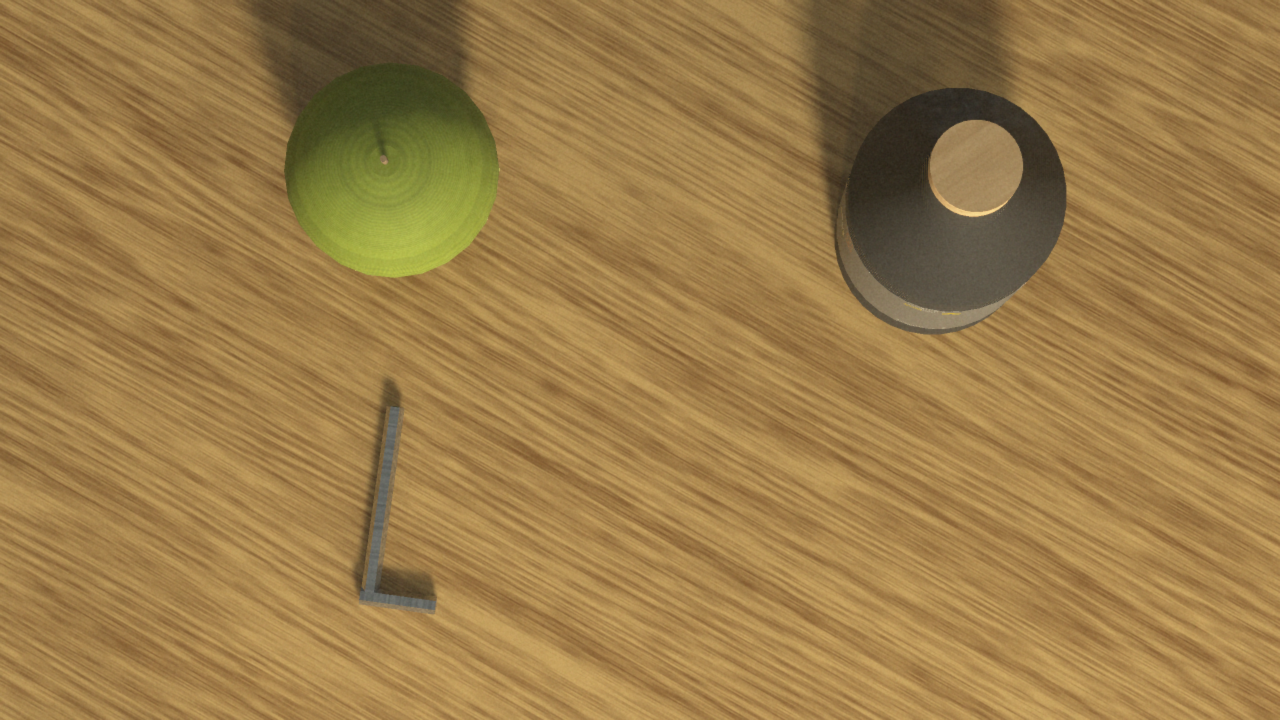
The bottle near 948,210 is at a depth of 5.0ft.
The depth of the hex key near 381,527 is 5.9ft.
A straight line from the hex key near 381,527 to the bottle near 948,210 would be 1.2ft long.
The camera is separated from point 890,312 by 5.7ft.
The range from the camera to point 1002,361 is 5.9ft.
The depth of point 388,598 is 5.9ft.
